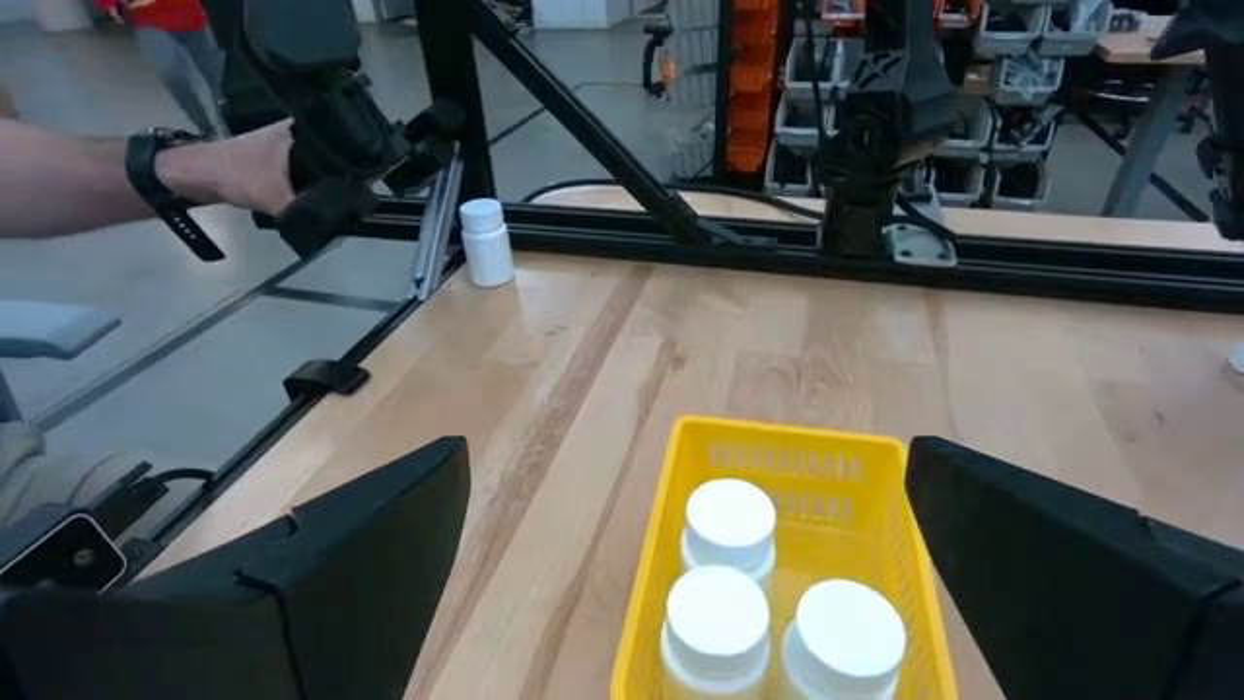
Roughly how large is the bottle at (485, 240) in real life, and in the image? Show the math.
Physical span ≈ 7.8 cm
Opposite edges: (478, 198), (493, 286)
Span in the image = √((493 − 478)² + (286 − 198)²) = 89 px
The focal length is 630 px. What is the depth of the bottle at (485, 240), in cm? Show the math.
Distance = focal length × physical span ÷ span in the image = 630 × 7.8 ÷ 89 = 55.2 cm
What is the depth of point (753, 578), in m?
0.247
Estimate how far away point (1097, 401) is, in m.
0.406
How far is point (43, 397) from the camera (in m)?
1.815
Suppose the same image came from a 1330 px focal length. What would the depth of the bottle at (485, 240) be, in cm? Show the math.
Distance = focal length × physical span ÷ span in the image = 1330 × 7.8 ÷ 89 = 116.6 cm
